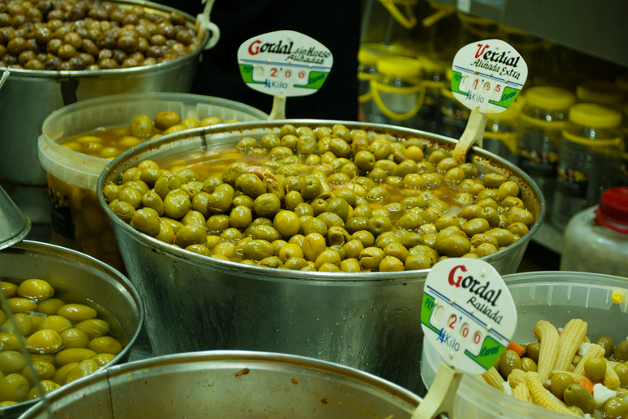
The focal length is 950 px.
In camera coordinates, the plastic sign holder at 486,85 has a depth of 1.08 meters.
Out of the glass jar at 543,135 and pixel 391,252, closest to the camera is pixel 391,252.
As for the stainless steel tub at 287,294 and the plastic tub at 87,168, the farther away is the plastic tub.
Of pixel 316,19 and pixel 304,86, nearest the camera position is pixel 304,86.
